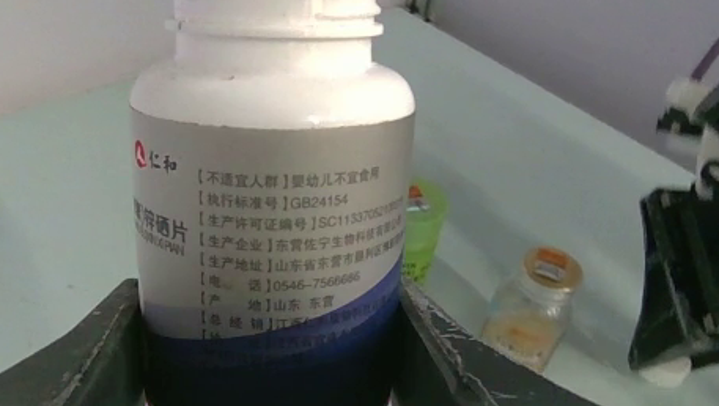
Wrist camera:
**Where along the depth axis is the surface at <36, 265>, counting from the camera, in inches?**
19.4 inches.

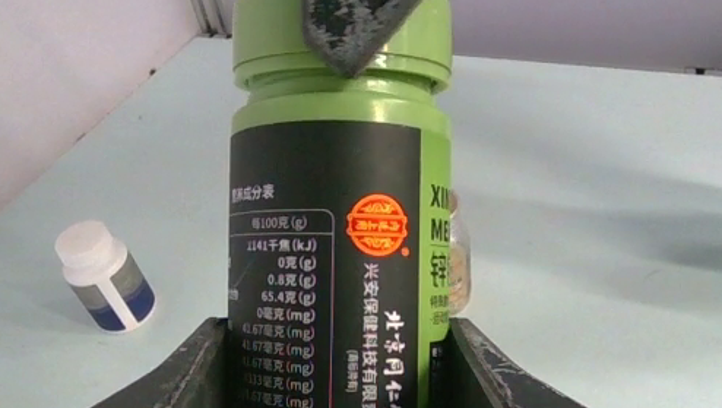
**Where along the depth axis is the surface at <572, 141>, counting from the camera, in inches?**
23.7 inches.

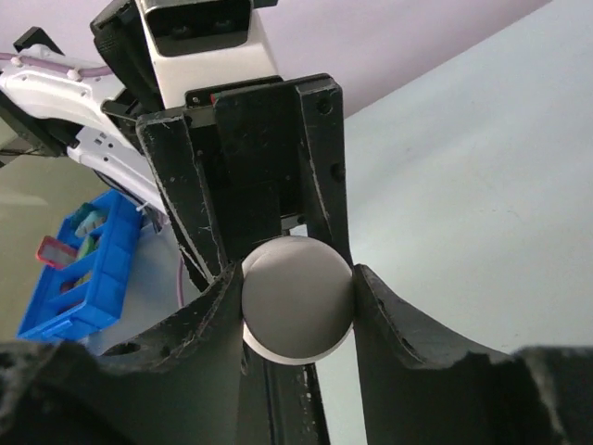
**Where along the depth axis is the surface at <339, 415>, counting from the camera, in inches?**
18.4 inches.

